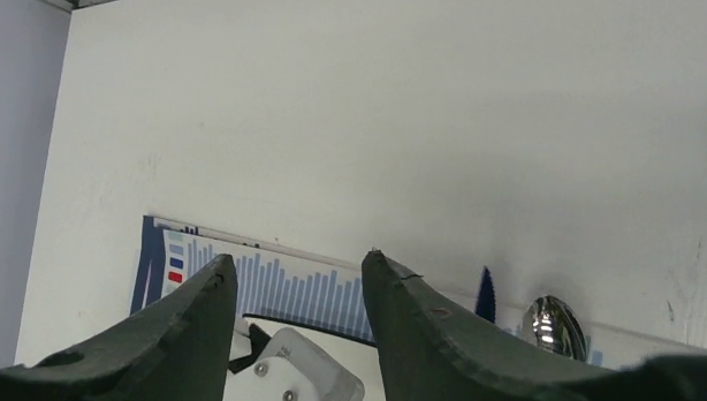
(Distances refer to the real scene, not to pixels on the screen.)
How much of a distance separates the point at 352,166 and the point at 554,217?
0.17 meters

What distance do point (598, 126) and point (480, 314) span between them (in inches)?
6.15

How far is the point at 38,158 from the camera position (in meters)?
0.78

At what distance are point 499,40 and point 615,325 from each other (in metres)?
0.22

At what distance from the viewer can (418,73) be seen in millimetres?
432

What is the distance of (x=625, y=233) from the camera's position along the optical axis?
0.34 metres

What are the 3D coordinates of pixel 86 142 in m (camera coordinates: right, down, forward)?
(-0.388, -0.085, 0.683)

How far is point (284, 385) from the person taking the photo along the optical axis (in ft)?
0.59

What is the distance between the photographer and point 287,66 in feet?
1.67

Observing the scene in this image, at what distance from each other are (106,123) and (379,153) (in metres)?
0.43

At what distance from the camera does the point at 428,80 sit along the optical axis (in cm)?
42.7

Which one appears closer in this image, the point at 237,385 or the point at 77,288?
the point at 237,385

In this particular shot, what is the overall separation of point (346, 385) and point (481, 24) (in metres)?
0.31

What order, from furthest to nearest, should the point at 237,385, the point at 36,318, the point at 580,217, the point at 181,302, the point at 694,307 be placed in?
the point at 36,318 > the point at 580,217 > the point at 694,307 > the point at 237,385 > the point at 181,302

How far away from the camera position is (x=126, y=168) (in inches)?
24.73

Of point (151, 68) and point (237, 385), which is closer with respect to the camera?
point (237, 385)

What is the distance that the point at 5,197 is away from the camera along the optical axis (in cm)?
74.4

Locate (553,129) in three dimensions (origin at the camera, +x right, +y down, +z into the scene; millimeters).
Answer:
(142, -51, 372)

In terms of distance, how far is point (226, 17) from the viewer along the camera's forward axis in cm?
56.0

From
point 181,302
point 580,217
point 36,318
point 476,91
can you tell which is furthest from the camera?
point 36,318

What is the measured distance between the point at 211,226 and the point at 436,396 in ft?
1.61

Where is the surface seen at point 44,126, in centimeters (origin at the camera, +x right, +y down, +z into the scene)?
(-52.3, -12.6, 78.5)

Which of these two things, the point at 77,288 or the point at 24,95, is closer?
the point at 77,288
